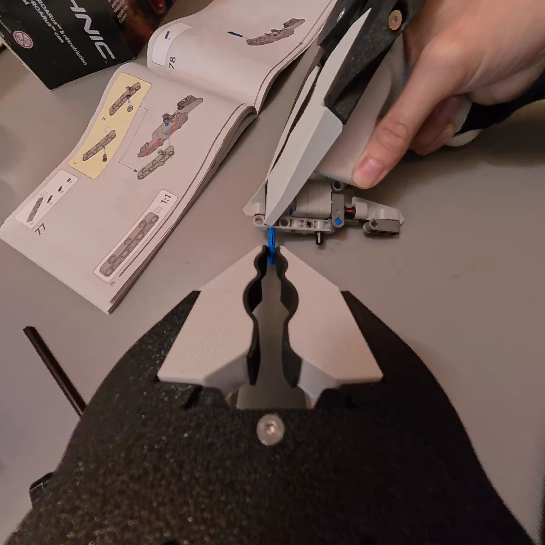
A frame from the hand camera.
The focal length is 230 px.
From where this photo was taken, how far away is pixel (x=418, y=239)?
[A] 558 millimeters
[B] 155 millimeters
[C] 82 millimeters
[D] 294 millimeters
B
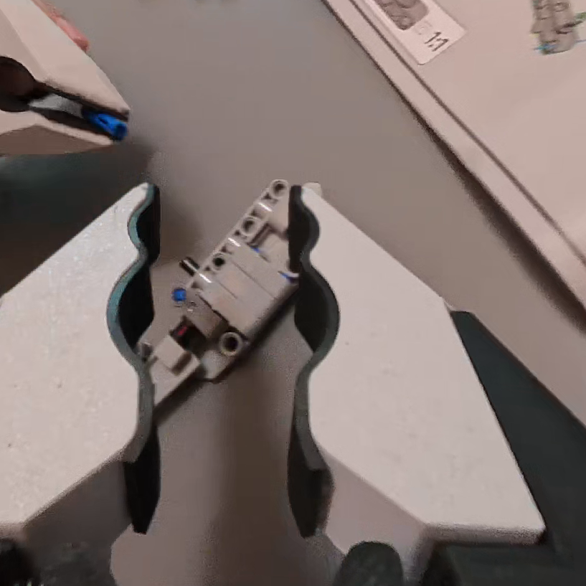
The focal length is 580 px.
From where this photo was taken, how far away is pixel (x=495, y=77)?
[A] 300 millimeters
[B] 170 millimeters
B
